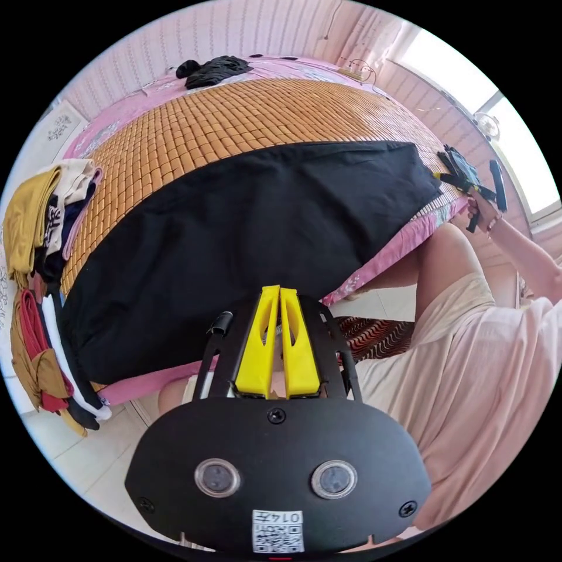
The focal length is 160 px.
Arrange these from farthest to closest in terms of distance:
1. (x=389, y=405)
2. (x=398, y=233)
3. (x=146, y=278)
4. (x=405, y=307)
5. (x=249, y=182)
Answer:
(x=405, y=307) > (x=398, y=233) > (x=249, y=182) > (x=146, y=278) > (x=389, y=405)

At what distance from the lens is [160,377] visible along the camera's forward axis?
20.4 cm

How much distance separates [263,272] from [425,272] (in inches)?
15.95

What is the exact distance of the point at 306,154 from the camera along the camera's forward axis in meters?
0.25

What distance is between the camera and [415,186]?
30.5 cm

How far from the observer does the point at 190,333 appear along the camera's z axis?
0.612 ft

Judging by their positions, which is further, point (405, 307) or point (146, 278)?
point (405, 307)

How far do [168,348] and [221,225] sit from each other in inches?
7.18

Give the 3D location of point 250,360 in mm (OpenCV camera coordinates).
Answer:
(-15, 34, 69)

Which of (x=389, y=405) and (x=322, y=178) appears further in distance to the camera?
(x=322, y=178)

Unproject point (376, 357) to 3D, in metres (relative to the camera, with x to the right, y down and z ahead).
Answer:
(0.204, 0.155, 0.305)

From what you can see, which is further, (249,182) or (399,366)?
(249,182)

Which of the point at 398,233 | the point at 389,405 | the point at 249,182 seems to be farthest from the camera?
the point at 398,233

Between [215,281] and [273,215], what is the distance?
12.4 cm

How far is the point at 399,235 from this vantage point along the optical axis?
0.28 metres

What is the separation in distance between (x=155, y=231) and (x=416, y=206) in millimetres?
529

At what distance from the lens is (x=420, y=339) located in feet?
0.72

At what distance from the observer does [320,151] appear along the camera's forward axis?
25.9 cm

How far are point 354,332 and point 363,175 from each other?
42.6cm

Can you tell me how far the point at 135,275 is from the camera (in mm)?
176

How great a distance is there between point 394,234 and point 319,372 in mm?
310

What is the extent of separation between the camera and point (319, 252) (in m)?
0.23

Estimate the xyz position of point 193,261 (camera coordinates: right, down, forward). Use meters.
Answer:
(-0.118, -0.033, 0.197)
